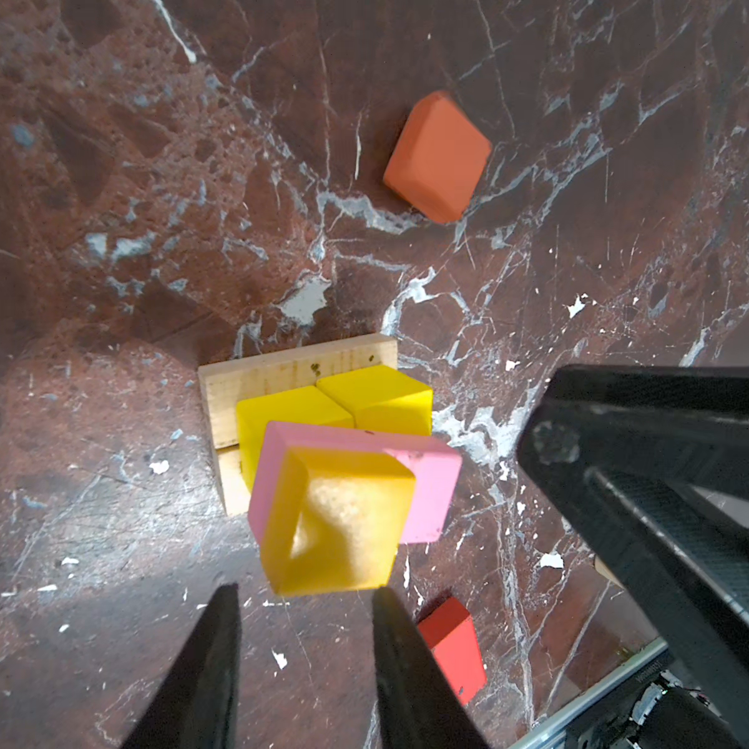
Query: Suppose a laser rangefinder on the camera measures both. Which reflection returns sooner, the orange cube at 441,154 or the orange-red cube at 449,633?
Result: the orange cube
Query: In a depth map coloured red for near and blue for far, would the skewed pink brick at 433,461 be redder than the orange-red cube at 449,633?
Result: yes
